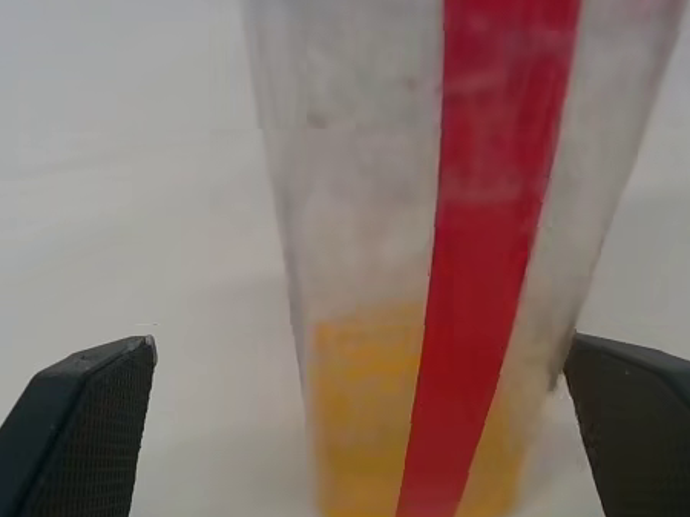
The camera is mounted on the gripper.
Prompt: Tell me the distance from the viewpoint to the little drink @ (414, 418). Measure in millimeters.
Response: 95

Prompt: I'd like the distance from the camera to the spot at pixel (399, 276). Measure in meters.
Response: 0.082

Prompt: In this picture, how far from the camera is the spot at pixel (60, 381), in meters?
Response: 0.072

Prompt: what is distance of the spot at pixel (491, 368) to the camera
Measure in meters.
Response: 0.087

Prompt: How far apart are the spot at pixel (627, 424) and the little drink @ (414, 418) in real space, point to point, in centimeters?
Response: 3.0

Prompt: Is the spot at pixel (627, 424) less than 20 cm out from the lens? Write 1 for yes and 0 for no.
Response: 1

